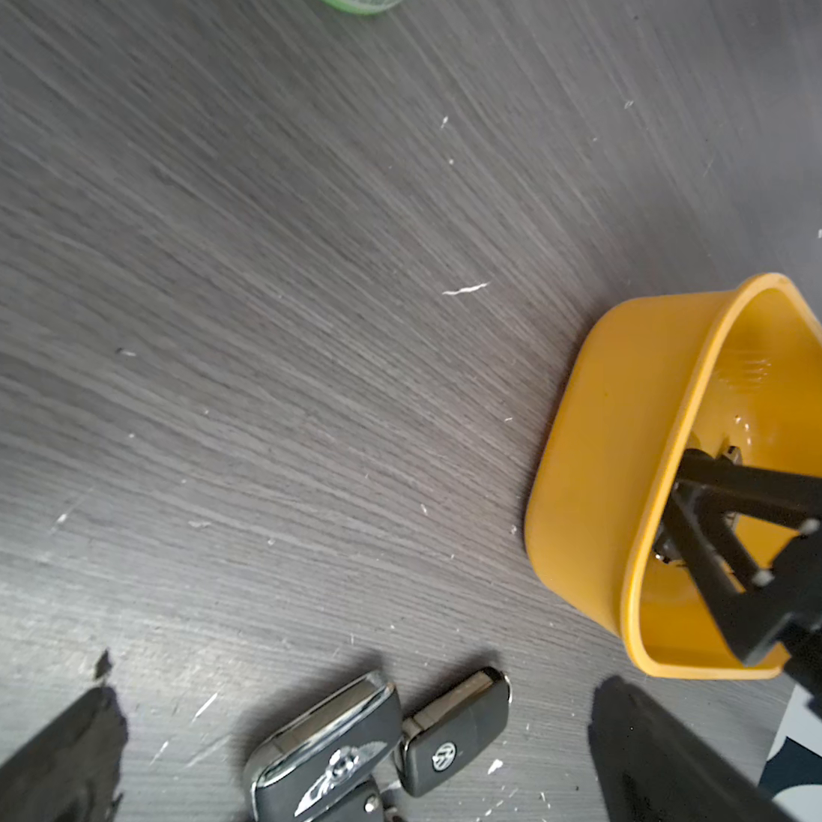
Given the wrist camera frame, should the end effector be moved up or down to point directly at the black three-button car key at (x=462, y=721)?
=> Down, as the camera sees it.
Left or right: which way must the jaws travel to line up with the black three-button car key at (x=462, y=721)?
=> Right.
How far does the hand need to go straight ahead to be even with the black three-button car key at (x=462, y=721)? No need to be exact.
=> 3 inches in the pointing direction.
